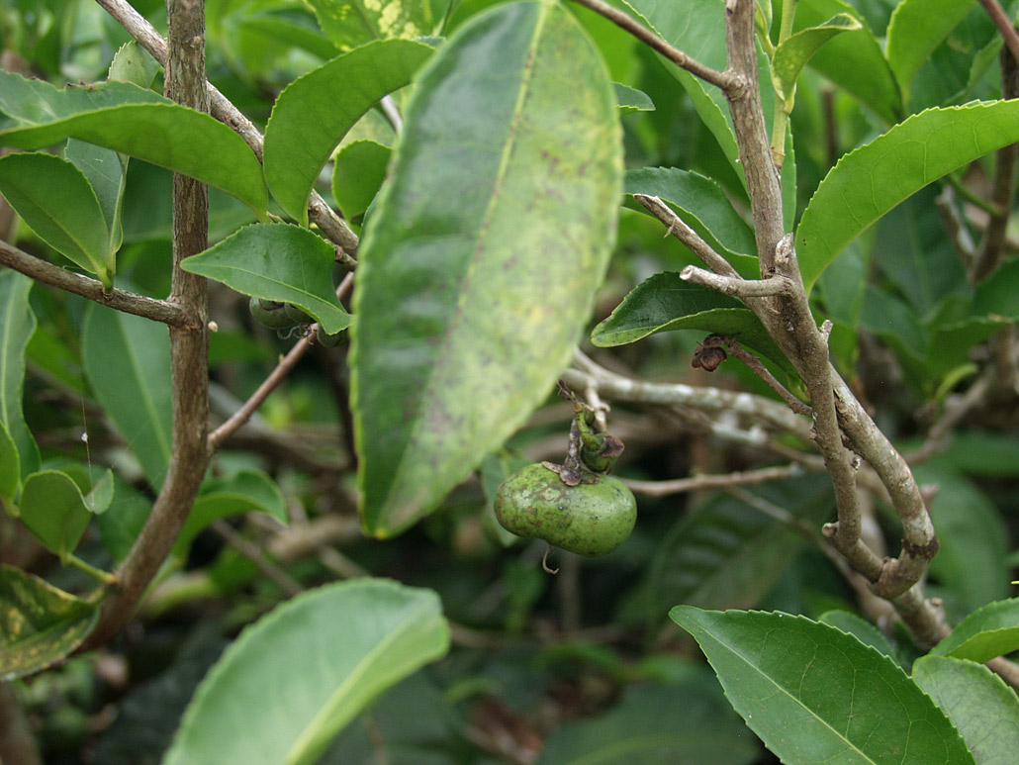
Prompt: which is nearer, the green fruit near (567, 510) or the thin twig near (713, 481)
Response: green fruit

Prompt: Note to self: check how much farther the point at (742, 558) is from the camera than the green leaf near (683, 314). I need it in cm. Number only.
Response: 12.5

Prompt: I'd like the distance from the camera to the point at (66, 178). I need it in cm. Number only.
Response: 17.4

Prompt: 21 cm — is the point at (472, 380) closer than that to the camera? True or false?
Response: true

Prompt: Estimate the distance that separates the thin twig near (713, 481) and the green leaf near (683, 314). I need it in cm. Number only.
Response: 7.1

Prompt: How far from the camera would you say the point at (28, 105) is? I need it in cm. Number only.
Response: 15.5

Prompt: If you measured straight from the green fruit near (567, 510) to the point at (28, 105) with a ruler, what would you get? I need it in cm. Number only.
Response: 9.1

